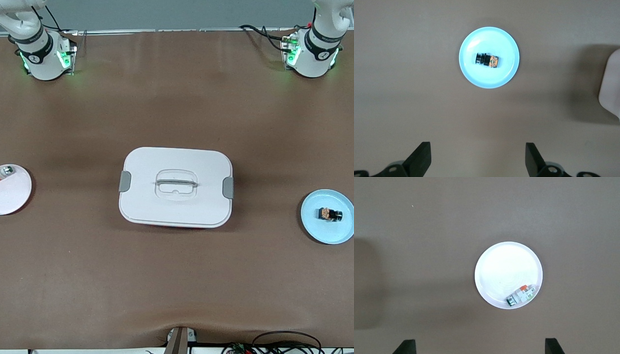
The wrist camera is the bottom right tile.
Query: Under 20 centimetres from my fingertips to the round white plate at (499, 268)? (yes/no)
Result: no
